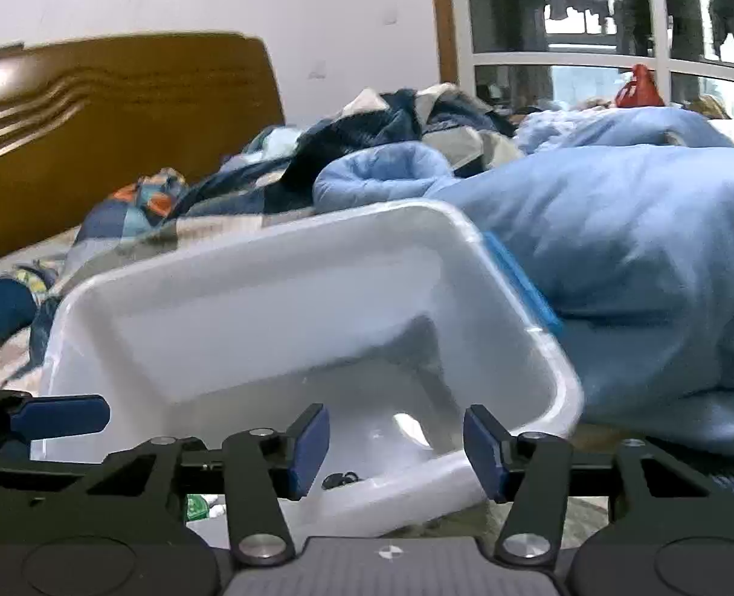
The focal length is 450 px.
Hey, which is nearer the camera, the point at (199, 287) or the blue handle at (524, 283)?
The blue handle at (524, 283).
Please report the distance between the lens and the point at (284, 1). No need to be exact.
173cm.
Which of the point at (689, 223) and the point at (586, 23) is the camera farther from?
The point at (586, 23).
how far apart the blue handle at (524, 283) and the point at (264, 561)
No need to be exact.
21cm.
